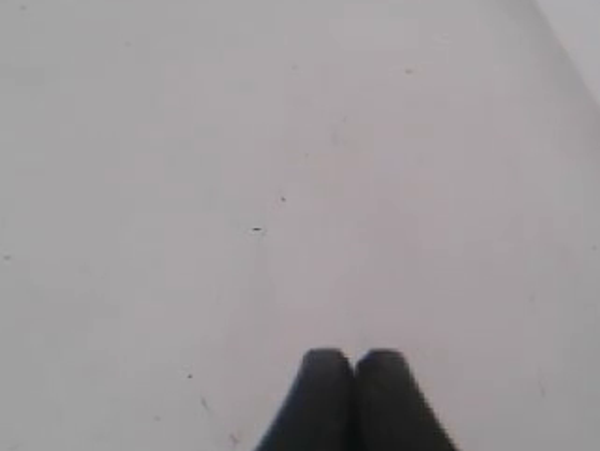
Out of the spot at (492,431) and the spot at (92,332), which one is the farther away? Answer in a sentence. Of the spot at (492,431) and the spot at (92,332), the one farther from the camera is the spot at (92,332).
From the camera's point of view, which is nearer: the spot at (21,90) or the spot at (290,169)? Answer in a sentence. Between the spot at (21,90) and the spot at (290,169), the lens is nearest to the spot at (290,169).
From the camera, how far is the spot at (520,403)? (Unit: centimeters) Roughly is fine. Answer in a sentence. As far as I can tell, the spot at (520,403) is 26cm from the camera.
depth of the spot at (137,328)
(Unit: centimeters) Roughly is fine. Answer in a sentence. In this image, the depth of the spot at (137,328) is roughly 32cm.
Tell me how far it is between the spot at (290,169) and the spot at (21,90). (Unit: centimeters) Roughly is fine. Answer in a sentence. The vector from the spot at (290,169) to the spot at (21,90) has a length of 16cm.
